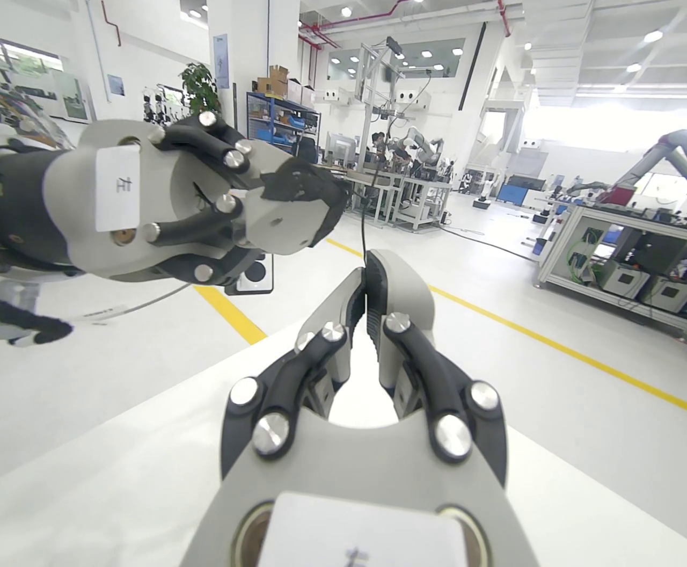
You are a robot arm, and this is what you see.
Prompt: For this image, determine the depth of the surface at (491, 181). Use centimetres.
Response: 571.4 cm.

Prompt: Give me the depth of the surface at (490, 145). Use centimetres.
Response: Approximately 553.1 cm.

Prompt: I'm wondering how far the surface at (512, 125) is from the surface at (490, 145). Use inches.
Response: It comes to 21.5 in.

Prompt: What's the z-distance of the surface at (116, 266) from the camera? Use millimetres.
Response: It's roughly 100 mm from the lens.

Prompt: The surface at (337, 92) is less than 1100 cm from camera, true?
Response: Yes.

